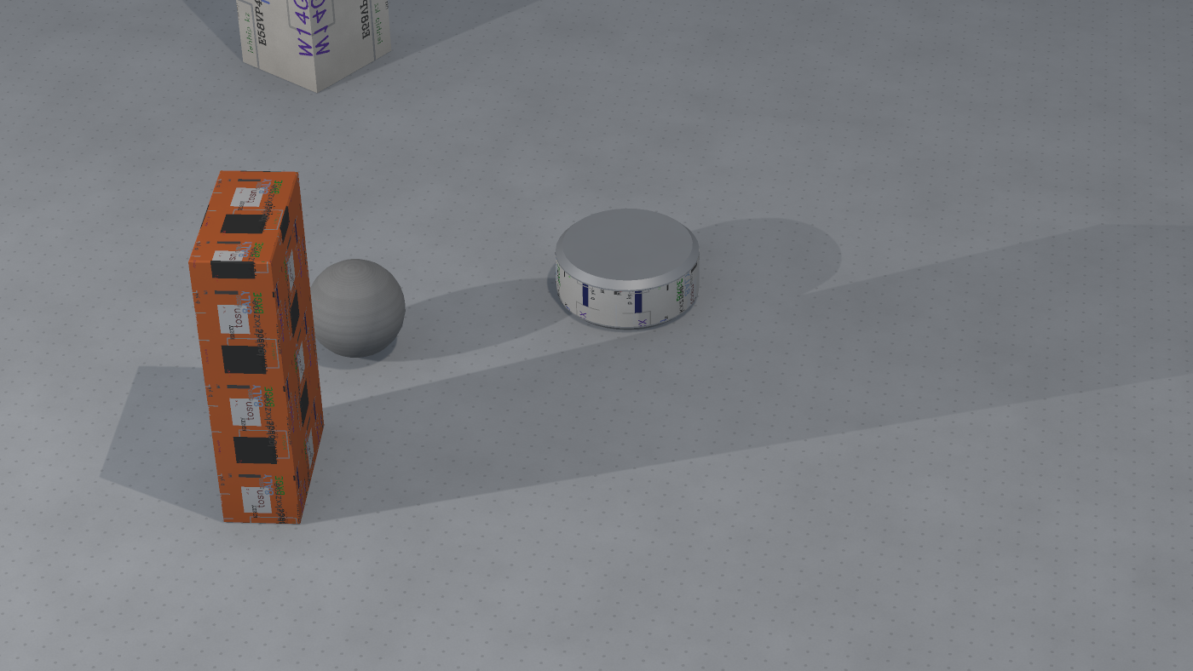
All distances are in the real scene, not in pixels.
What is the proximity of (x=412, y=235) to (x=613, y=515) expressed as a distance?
29.9 cm

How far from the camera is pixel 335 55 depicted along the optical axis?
163.1 cm

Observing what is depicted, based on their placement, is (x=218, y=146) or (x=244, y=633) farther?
(x=218, y=146)

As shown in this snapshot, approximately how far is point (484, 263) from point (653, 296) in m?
0.127

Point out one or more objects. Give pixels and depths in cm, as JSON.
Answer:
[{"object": "ball", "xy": [356, 307], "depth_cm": 134.5}, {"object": "box", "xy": [258, 345], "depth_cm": 119.4}]

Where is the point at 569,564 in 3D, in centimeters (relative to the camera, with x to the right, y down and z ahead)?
(-1.4, 11.8, 123.3)

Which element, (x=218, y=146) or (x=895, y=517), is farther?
(x=218, y=146)

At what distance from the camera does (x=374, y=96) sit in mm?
1627

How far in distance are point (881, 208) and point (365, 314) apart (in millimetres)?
353

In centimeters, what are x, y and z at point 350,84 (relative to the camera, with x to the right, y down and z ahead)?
(-16.8, -17.2, 164.1)

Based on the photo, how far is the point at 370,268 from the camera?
135.9 centimetres

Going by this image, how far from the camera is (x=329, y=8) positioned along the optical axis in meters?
1.609

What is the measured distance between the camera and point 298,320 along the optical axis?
4.080 feet

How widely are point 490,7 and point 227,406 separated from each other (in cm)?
59.0

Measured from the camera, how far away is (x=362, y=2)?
1634 mm

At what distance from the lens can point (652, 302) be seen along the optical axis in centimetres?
138.8

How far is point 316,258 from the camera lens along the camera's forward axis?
4.813ft

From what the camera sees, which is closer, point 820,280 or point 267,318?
point 267,318
